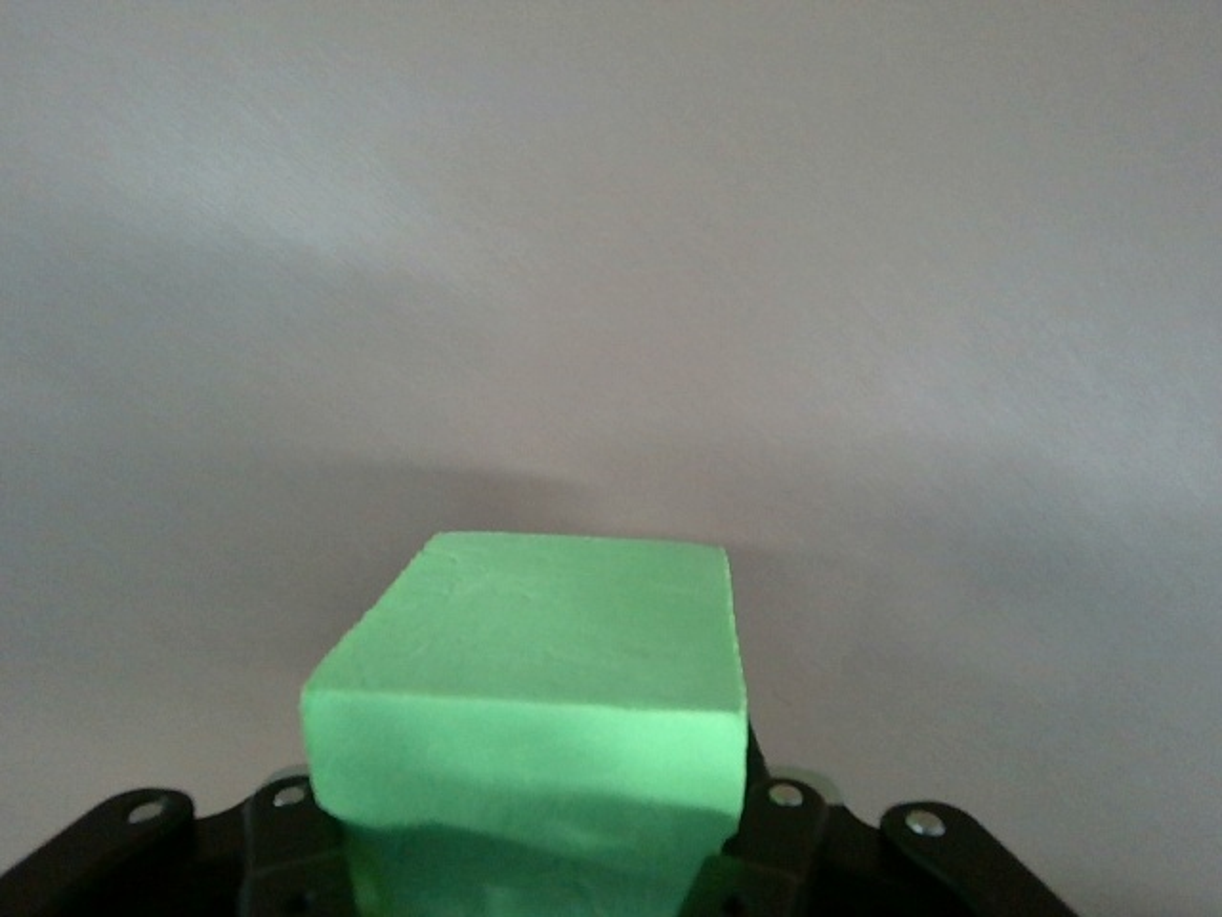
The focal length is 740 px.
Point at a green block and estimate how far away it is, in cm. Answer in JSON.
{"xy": [537, 698], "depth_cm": 9.8}
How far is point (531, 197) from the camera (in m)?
0.21
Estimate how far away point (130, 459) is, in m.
0.22
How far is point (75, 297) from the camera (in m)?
0.21
